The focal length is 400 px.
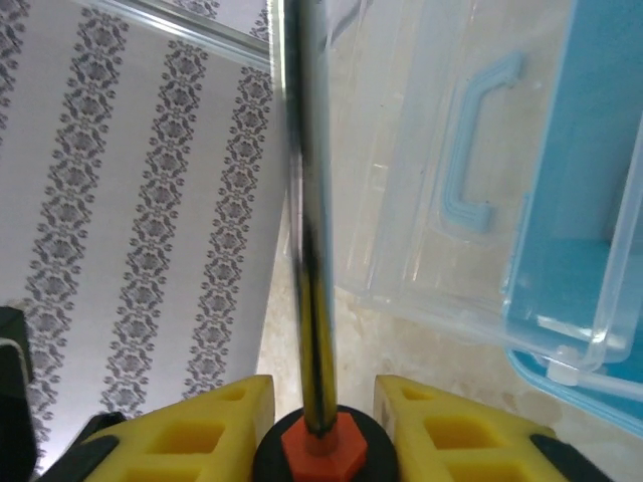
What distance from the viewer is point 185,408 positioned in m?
0.073

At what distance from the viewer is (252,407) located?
0.074m

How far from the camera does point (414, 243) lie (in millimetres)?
363

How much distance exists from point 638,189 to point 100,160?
2.371 ft

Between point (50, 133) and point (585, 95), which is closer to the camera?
point (585, 95)

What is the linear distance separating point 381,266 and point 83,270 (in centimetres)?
51.7

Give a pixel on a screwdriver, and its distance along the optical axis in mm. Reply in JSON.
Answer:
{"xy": [305, 251], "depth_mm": 59}

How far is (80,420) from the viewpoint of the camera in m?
0.649

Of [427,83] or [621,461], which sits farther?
[427,83]

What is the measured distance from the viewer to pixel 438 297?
1.061 ft

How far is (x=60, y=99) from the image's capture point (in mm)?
631

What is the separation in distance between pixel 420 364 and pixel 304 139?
309mm

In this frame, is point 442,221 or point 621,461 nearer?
point 621,461

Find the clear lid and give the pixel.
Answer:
[442,151]

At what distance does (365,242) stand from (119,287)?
0.463 metres

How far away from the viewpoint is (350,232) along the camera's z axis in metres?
0.474

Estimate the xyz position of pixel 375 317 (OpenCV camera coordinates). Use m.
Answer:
(0.054, 0.073, 0.398)

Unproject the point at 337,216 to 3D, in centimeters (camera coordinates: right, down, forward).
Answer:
(2.0, -3.7, 51.1)

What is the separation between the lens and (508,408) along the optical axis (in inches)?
9.85
